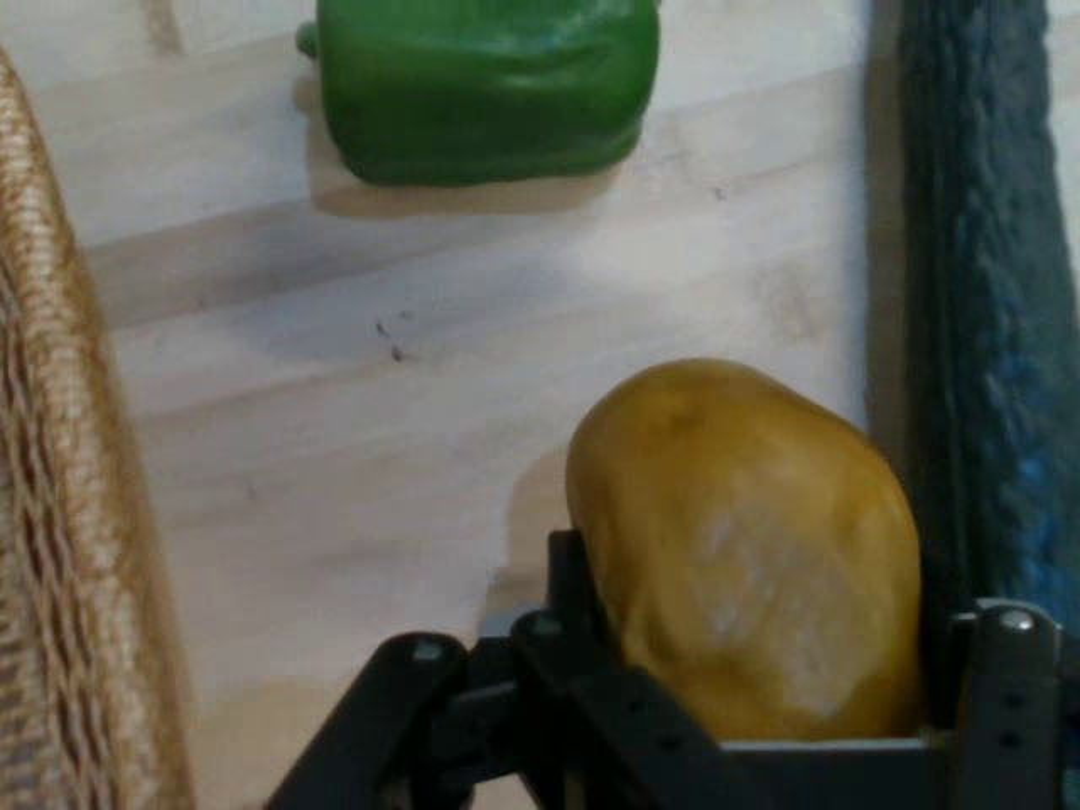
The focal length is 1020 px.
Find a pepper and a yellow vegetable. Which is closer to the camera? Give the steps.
Pepper: at (444, 91), depth ~ 22.2 cm
Yellow vegetable: at (745, 522), depth ~ 14.9 cm
Compare the depths: 14.9 < 22.2
Closer to the camera: yellow vegetable
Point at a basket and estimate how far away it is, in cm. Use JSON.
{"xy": [61, 712], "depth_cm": 23.0}
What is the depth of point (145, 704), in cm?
16.7
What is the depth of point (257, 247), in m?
0.272
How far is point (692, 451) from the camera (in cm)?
15.8
